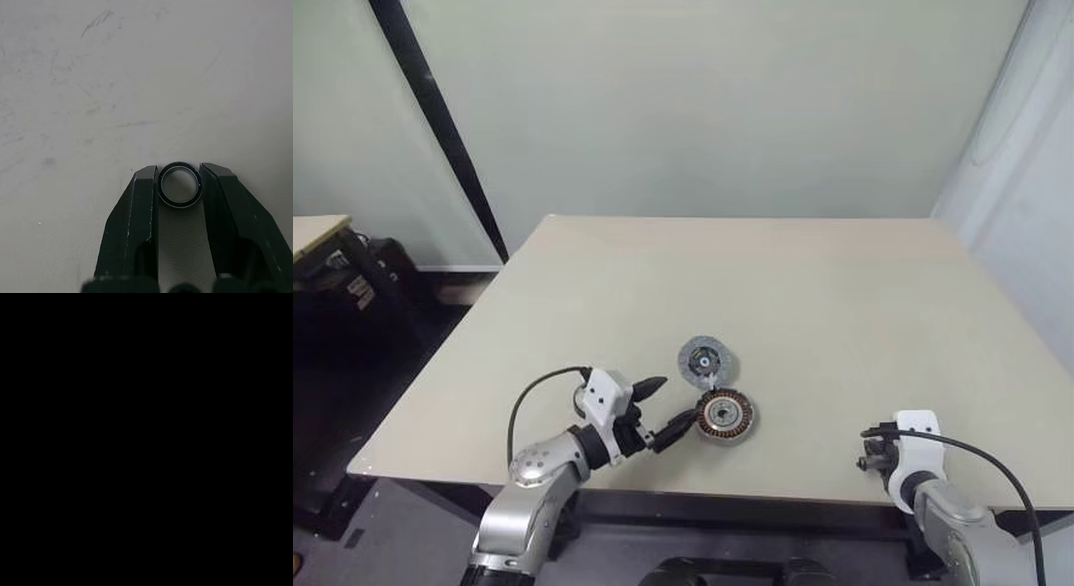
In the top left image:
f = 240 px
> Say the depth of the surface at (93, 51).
13.5 cm
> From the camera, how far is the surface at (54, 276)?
9.4 cm
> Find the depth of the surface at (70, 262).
9.6 cm
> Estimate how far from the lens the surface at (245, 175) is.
10.5 cm
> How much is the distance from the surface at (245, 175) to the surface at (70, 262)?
8.1 cm
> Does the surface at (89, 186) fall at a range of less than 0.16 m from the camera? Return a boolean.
True
